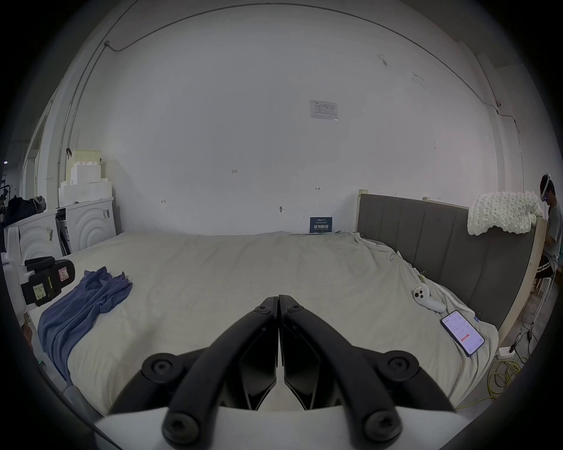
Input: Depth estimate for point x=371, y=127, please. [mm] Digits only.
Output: 1107
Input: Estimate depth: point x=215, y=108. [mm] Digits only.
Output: 1019
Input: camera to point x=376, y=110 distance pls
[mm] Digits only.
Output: 1069
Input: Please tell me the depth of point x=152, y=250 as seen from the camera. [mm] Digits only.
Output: 765
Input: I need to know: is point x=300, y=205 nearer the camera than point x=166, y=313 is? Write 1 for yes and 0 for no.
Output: 0
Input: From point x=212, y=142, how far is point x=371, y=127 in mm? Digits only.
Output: 1289
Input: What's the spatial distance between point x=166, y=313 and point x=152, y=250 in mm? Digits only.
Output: 591
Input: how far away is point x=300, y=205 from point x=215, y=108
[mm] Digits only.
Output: 1020
